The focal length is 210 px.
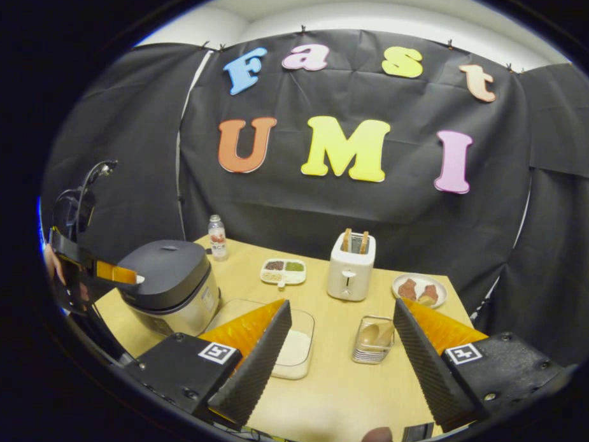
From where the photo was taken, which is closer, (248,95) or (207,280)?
(207,280)

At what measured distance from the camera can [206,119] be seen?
842mm

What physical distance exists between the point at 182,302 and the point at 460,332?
0.43 metres

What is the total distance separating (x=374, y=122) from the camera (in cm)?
72.3

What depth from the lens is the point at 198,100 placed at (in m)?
0.80

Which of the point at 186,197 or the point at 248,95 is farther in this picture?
the point at 186,197

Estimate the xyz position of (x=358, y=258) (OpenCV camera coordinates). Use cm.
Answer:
(17.1, 11.6, 52.8)

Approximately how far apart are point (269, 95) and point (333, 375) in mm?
1183

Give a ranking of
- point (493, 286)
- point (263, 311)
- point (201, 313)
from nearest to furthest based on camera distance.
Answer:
1. point (263, 311)
2. point (201, 313)
3. point (493, 286)

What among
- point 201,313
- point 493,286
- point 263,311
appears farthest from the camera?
point 493,286

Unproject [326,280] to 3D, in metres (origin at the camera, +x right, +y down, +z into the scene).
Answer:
(0.103, 0.232, 0.667)

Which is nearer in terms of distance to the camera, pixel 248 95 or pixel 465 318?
pixel 465 318

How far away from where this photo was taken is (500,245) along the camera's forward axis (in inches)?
22.77

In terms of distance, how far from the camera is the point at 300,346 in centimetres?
38.0

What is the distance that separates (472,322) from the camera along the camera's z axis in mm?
670

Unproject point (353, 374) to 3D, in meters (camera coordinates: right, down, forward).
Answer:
(0.097, 0.363, 0.297)

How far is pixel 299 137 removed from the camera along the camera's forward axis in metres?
0.84

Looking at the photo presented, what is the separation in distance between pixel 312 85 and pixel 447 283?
3.750 feet

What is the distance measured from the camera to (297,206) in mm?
906

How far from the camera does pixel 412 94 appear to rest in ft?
2.04

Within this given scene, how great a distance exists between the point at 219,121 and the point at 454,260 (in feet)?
4.43

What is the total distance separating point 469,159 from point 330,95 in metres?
0.70

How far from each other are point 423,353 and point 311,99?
39.90 inches
